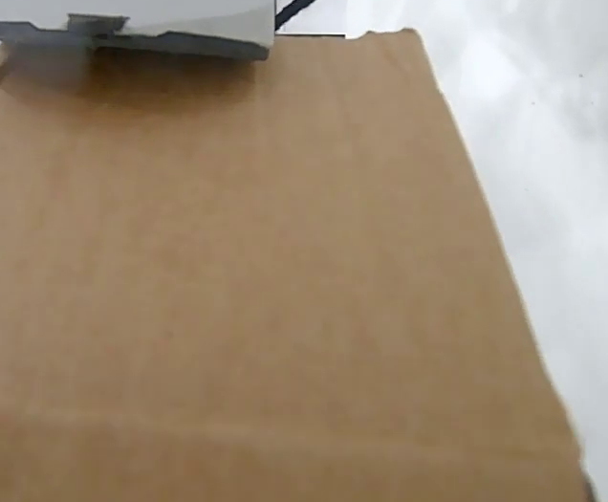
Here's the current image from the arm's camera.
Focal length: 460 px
Input: Hey, which is nearer the camera, the spot at pixel (128, 327) or the spot at pixel (512, 85)?
Output: the spot at pixel (128, 327)
Input: What is the depth value of the spot at pixel (469, 78)?
Output: 29.4 cm
Input: Depth order question: does the spot at pixel (600, 437) come after the spot at pixel (450, 58) going away from the camera?
Output: no
Input: What depth would a depth sensor at the camera report for the spot at pixel (557, 114)?
Output: 22.1 cm
Input: What's the depth to the spot at pixel (573, 371)?
Output: 23.8 cm
Input: how far is it the spot at pixel (512, 85) to the spot at pixel (128, 327)
Output: 25.4 cm
Input: Between the spot at pixel (600, 437) and the spot at pixel (573, 371), how far is it?
Output: 2.7 cm
